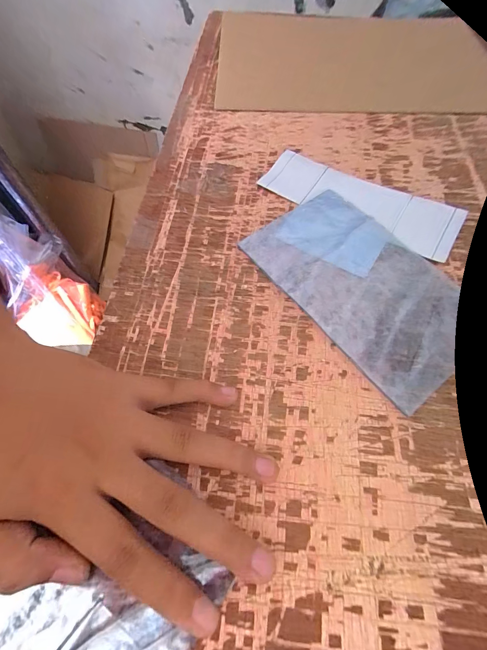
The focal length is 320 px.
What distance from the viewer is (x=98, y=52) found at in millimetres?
904

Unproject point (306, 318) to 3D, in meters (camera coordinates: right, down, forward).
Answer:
(0.044, -0.005, 0.224)

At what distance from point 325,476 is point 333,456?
1.2cm

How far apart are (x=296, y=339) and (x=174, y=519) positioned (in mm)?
127

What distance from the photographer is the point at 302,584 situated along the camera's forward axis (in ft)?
0.505

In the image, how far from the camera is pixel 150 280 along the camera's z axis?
0.791 ft

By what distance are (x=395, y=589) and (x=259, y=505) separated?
0.242 feet

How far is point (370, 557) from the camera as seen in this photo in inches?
6.28

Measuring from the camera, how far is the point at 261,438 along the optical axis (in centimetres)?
18.6

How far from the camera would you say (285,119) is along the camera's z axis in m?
0.342

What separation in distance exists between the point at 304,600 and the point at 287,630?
0.014 m

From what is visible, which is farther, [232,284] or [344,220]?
[344,220]

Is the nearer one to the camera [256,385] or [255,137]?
[256,385]

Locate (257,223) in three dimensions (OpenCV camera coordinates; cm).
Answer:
(1.2, -8.6, 27.1)

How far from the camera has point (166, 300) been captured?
23.3 centimetres

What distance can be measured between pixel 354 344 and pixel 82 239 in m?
1.348

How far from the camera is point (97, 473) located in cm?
15.0

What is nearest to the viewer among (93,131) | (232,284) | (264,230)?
(232,284)

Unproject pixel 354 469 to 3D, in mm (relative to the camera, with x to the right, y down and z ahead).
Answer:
(63, 81, 179)

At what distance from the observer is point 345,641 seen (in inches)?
5.67

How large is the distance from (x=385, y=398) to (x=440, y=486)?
0.053 m

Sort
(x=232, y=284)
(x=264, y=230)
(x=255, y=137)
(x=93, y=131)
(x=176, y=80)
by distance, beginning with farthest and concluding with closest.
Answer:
(x=93, y=131)
(x=176, y=80)
(x=255, y=137)
(x=264, y=230)
(x=232, y=284)

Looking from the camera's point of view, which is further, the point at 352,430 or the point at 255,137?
the point at 255,137
